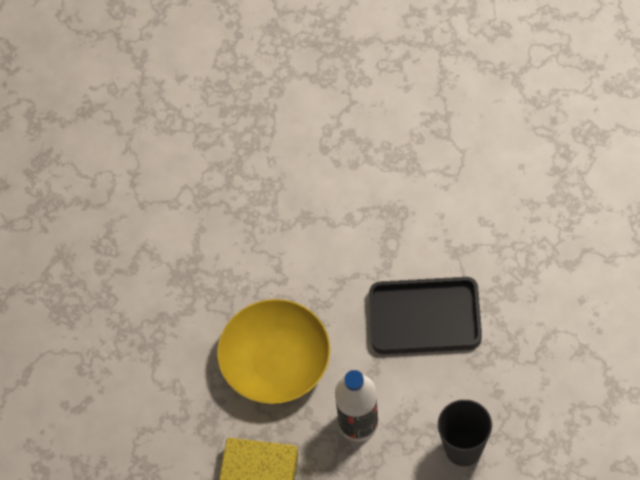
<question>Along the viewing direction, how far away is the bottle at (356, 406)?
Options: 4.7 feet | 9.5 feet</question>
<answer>9.5 feet</answer>
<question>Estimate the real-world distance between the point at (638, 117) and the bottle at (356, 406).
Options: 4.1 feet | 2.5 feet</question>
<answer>2.5 feet</answer>
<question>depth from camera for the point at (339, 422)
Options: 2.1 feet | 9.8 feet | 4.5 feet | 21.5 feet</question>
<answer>9.8 feet</answer>
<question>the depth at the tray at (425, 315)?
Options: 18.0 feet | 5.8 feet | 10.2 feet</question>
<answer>10.2 feet</answer>
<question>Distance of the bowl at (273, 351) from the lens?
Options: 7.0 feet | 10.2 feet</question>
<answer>10.2 feet</answer>
